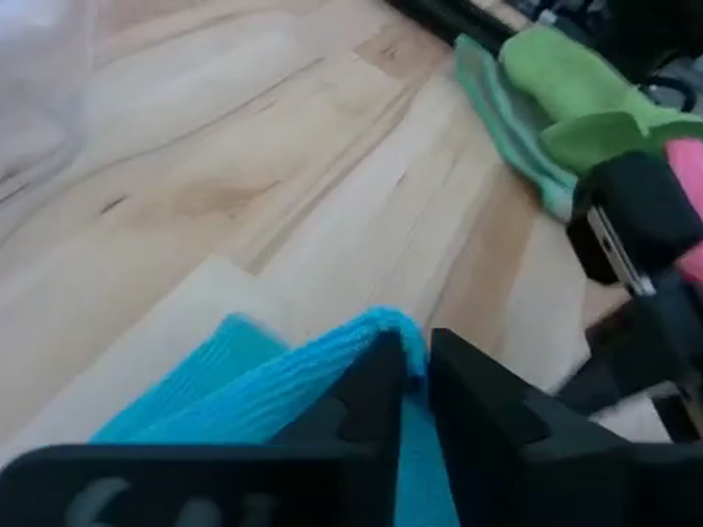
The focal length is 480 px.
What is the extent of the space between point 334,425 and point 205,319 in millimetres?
135

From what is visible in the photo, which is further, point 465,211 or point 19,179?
point 465,211

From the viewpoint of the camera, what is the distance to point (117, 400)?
15.8 centimetres

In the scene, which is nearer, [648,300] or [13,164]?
[648,300]

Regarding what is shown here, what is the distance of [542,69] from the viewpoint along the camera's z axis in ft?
1.173

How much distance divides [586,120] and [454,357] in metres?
0.289

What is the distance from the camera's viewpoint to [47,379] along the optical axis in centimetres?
15.4

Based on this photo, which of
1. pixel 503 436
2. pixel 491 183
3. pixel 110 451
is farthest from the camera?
pixel 491 183

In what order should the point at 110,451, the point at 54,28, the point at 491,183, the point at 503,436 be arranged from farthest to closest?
the point at 491,183 → the point at 54,28 → the point at 503,436 → the point at 110,451

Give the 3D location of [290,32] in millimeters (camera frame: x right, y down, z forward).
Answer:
(-44, -166, 344)

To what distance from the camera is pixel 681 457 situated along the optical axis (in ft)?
0.110

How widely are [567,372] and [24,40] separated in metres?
0.322

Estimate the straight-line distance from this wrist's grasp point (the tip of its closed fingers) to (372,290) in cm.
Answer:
11.7

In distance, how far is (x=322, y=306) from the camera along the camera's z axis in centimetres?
21.0

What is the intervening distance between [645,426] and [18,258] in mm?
291

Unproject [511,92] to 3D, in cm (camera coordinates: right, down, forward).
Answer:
(12.8, -13.6, 37.4)

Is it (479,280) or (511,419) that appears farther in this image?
(479,280)

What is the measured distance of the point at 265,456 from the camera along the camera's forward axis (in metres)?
0.035

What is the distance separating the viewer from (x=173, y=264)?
7.71 inches

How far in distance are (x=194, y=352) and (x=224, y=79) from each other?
0.581ft

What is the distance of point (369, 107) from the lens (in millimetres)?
322

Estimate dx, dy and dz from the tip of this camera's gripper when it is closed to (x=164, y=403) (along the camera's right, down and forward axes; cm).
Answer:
(-7.6, 2.6, 4.9)

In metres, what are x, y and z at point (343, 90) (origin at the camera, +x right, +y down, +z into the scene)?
(-0.005, -0.118, 0.324)

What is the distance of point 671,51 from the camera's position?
1.201 feet

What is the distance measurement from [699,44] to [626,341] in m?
0.320

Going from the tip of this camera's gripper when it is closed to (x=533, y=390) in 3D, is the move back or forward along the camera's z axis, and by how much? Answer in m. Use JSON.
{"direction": "back", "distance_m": 0.036}

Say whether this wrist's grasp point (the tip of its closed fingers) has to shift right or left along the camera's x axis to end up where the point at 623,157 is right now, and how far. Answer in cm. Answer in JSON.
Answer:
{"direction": "right", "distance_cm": 9.0}
